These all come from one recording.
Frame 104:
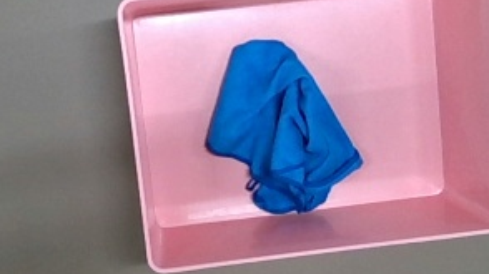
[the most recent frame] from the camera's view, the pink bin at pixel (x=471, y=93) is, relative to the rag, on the right.
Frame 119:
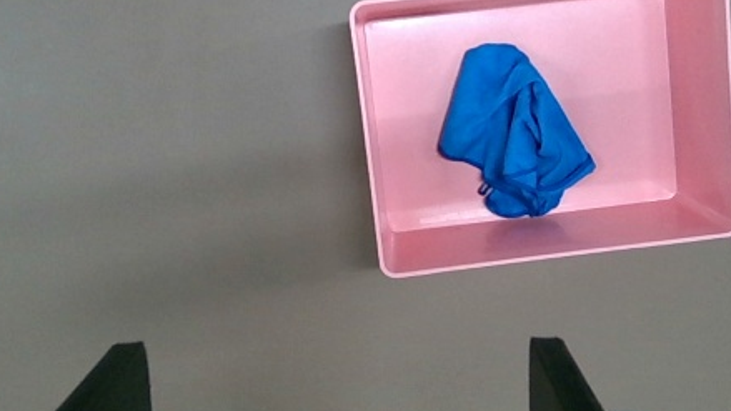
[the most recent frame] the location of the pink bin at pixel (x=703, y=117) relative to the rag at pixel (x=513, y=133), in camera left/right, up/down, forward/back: 17.4 cm right, 1.5 cm up and 0.7 cm back
